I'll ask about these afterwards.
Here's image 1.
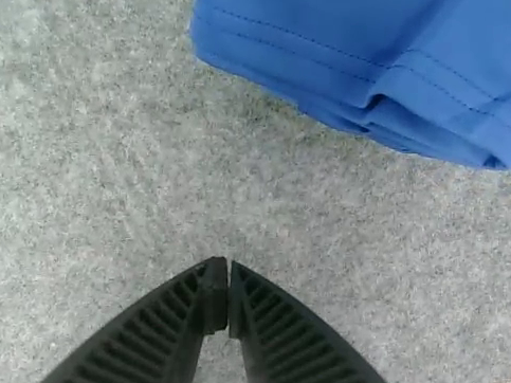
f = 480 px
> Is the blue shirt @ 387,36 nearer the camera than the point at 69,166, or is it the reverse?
The blue shirt @ 387,36
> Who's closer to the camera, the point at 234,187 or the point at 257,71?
The point at 257,71
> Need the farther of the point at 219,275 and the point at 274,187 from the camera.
The point at 274,187
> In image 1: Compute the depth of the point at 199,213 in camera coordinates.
24.1 centimeters
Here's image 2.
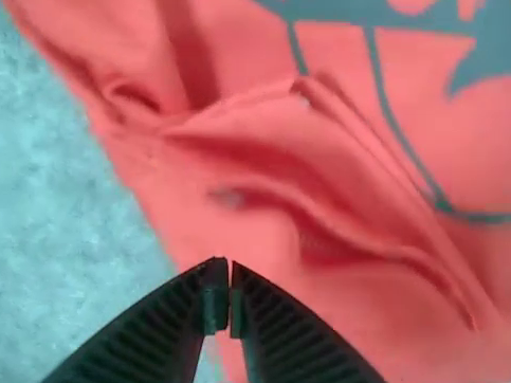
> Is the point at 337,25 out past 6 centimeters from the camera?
Yes
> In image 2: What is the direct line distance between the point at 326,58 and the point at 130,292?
11.6 centimeters
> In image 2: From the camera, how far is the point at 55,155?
16.0 centimeters
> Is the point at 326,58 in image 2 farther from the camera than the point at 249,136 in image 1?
No
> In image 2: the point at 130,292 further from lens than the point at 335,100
Yes
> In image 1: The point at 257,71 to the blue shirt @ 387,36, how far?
4.8 centimeters
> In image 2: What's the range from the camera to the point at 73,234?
17.5 centimeters
